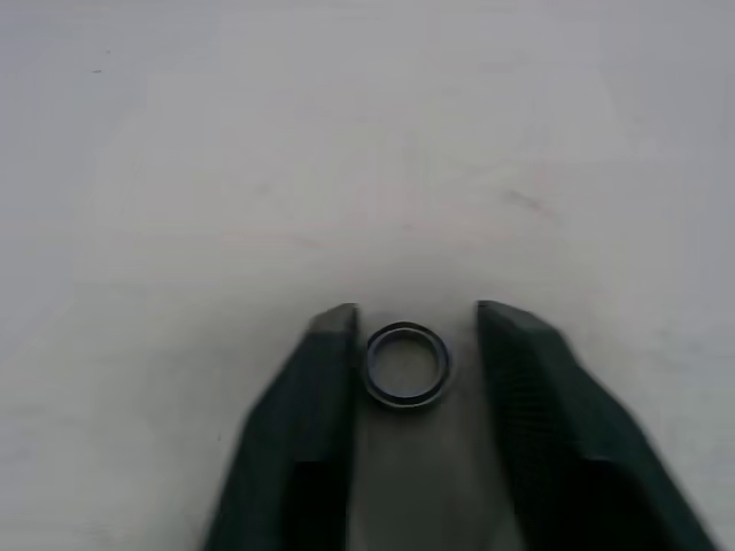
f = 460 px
| depth at point <409, 279> | 11 cm |
| depth order point <400, 370> vs point <280, 194> - farther | point <280, 194> |
| camera-nearest of point <299, 278> and point <487, 424> | point <487, 424> |
| point <190, 351> camera distance | 10 cm |
| point <451, 488> camera distance | 8 cm |
